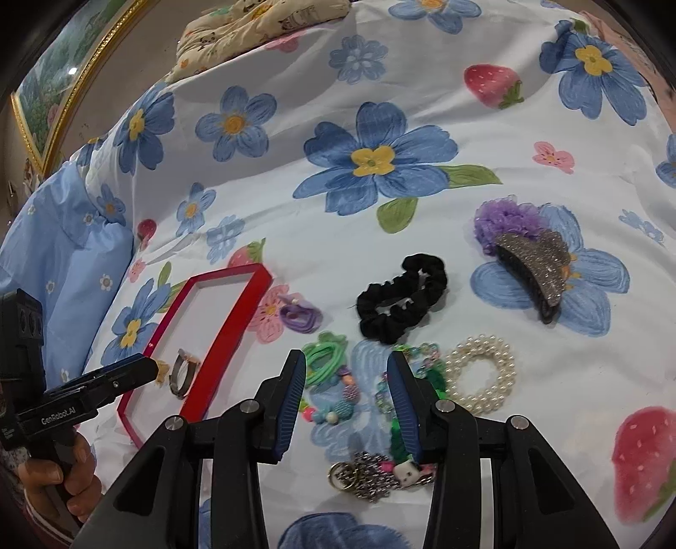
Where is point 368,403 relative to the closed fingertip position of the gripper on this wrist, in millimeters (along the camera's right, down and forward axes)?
(18, 51, 59)

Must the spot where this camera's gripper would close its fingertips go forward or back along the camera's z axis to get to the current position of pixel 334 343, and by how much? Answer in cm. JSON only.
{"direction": "forward", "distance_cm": 8.7}

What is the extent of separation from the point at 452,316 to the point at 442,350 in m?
0.032

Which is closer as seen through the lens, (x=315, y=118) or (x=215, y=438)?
(x=215, y=438)

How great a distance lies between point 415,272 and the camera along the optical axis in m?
0.225

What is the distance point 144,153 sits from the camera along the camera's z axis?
43.6 cm

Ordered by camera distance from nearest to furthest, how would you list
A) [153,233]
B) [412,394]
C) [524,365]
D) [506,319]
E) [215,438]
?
[215,438]
[412,394]
[524,365]
[506,319]
[153,233]

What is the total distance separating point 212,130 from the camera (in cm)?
41.9

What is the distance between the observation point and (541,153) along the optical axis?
0.286m

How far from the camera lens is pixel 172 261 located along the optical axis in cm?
51.3

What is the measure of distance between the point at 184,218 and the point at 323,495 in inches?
24.70

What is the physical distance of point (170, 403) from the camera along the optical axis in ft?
0.874

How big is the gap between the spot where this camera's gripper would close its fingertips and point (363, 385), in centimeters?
8.2

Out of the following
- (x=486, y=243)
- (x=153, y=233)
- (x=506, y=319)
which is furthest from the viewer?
(x=153, y=233)

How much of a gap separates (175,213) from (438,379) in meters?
0.690

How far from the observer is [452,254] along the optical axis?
9.70 inches

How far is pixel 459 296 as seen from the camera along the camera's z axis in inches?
8.33

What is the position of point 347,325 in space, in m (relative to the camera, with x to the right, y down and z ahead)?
(0.003, 0.033, 0.241)

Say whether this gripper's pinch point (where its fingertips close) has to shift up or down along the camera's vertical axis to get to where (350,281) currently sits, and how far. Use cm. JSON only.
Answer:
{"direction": "up", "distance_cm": 4.5}

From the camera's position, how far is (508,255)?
0.201 metres

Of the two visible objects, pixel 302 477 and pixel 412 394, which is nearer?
pixel 412 394

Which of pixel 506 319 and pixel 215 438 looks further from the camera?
pixel 506 319

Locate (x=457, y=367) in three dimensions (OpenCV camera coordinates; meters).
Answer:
(0.084, 0.058, 0.174)

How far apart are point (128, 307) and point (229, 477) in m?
0.683

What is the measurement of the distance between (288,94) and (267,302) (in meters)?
0.397

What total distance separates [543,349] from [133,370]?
11.93 inches

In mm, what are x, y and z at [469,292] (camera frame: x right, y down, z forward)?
(110, 2, 209)
